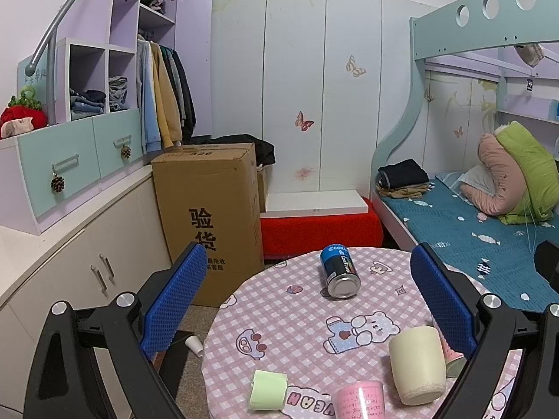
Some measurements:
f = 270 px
the blue can @ (340, 271) width = 6 cm
deeper object, the blue can @ (340, 271) vs the cream cup @ (417, 364) = the blue can
distant one of the pink checked round table @ (291, 308), the small green cup @ (268, 391) = the pink checked round table
distance camera to the cardboard box @ (209, 212) = 110 cm
